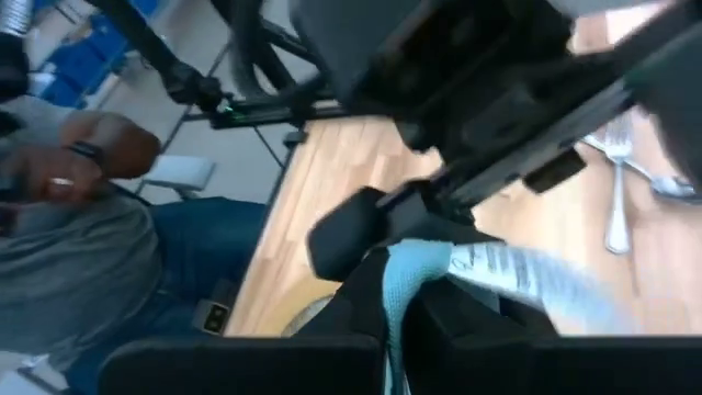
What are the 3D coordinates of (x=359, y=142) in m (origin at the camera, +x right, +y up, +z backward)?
(0.010, 0.110, -0.665)

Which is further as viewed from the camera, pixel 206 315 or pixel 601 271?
pixel 206 315

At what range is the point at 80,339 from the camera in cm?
75.3

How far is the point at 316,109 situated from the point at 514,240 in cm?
47.2

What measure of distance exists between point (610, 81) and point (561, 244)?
0.390 m

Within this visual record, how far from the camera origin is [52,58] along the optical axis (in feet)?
8.564

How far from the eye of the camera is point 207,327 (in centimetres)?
53.6

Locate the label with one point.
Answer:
(527, 273)

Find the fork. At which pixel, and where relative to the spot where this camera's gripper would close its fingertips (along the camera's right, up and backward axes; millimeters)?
(616,188), offset (321, 35, -333)

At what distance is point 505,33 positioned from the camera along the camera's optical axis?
0.355 ft

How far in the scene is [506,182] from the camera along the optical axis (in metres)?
0.137

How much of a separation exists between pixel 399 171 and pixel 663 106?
0.503 metres

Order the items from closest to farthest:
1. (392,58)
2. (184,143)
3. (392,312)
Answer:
(392,312), (392,58), (184,143)

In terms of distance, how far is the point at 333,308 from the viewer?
67 millimetres

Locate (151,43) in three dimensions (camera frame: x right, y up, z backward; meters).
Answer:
(-0.376, 0.293, -0.654)

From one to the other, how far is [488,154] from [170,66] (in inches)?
30.06

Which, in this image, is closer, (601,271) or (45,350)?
(601,271)

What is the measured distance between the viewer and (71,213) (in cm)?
75.5

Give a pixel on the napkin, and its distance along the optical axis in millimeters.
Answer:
[411, 273], 84 millimeters

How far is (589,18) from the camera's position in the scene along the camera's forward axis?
59.2 centimetres
